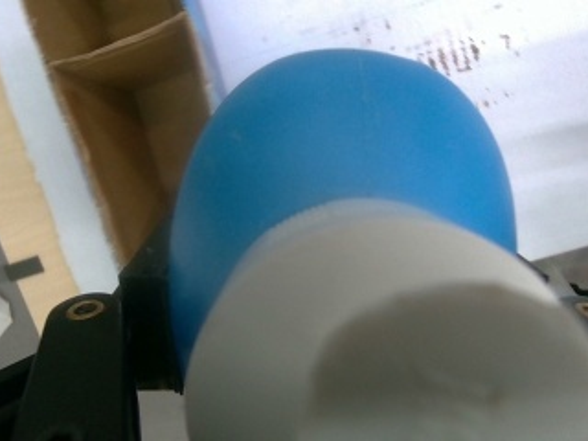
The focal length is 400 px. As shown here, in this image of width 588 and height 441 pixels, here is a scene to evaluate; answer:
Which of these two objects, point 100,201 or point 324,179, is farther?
point 100,201

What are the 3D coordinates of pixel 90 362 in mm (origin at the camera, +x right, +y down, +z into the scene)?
(-37, 26, 70)

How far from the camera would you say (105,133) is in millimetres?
304

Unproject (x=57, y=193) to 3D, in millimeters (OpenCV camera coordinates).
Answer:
(-262, -30, 425)

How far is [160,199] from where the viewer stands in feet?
1.313

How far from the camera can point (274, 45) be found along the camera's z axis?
0.404 metres

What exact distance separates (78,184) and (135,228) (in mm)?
163

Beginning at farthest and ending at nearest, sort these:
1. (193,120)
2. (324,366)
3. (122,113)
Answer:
(193,120) > (122,113) > (324,366)

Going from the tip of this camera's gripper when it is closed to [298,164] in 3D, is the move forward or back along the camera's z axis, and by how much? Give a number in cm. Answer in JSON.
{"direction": "back", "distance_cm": 3.1}

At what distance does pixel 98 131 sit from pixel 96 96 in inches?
1.39

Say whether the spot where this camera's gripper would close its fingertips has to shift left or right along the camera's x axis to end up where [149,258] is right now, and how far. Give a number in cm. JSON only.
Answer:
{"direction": "left", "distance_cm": 3.9}

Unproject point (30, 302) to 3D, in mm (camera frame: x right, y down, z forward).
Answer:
(-319, 99, 460)

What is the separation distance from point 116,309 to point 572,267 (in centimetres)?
132.4

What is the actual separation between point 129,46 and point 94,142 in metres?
0.073

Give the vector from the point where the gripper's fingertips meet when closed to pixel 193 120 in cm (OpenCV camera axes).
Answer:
(-10.9, -11.1, 29.8)

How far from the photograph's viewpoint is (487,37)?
41.7cm

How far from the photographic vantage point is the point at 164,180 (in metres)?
0.420

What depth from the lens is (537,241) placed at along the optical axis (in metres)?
0.457

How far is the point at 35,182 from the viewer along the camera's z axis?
0.432 metres

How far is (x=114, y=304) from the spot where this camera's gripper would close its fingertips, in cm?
5.3

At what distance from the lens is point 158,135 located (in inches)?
16.20

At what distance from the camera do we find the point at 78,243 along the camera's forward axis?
43.7 centimetres

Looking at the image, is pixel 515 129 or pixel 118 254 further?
pixel 515 129

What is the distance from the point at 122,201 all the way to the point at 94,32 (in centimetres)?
16.9

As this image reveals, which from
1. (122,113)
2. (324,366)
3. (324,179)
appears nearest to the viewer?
(324,366)

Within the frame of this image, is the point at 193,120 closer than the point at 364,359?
No

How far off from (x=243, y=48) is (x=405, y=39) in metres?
0.166
